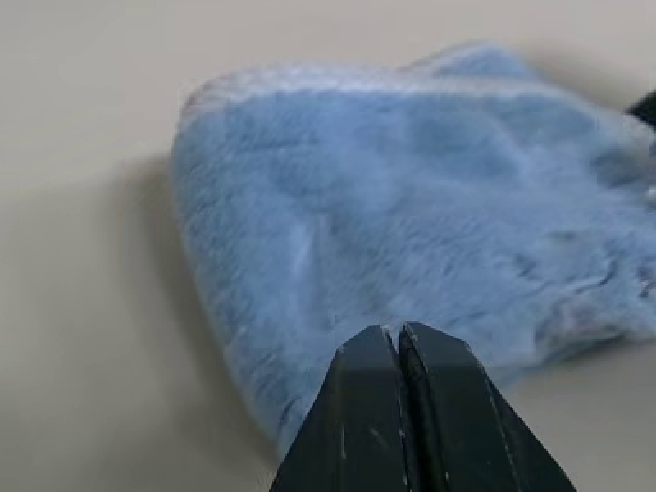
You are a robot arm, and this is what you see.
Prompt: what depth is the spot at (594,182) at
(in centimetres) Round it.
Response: Depth: 20 centimetres.

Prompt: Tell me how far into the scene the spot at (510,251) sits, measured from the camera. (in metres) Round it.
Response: 0.16 metres, roughly.

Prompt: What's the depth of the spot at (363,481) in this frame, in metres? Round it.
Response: 0.06 metres, roughly.

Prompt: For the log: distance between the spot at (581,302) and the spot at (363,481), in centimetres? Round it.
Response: About 11 centimetres.

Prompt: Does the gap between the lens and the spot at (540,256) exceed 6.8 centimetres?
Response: Yes

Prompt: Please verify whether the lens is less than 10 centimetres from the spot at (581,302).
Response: No

